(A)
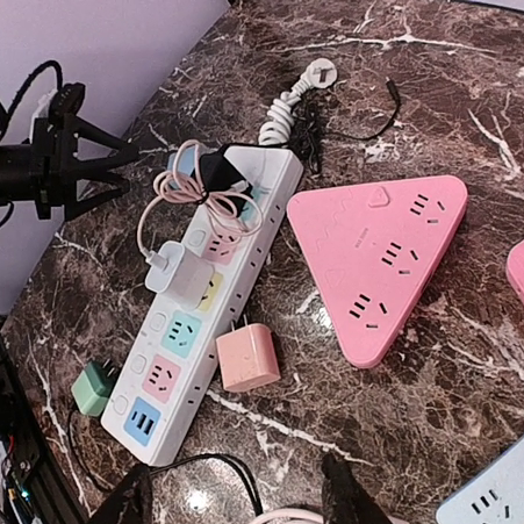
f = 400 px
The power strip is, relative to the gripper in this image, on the left.
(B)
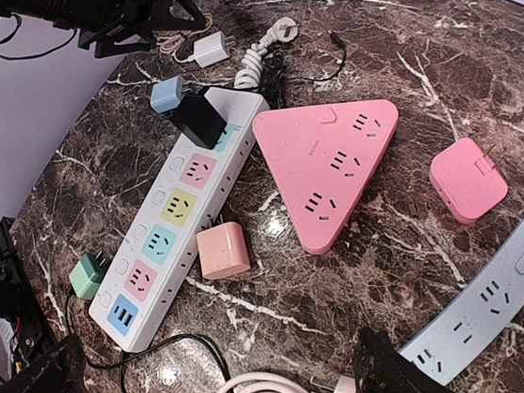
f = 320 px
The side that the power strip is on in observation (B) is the left.
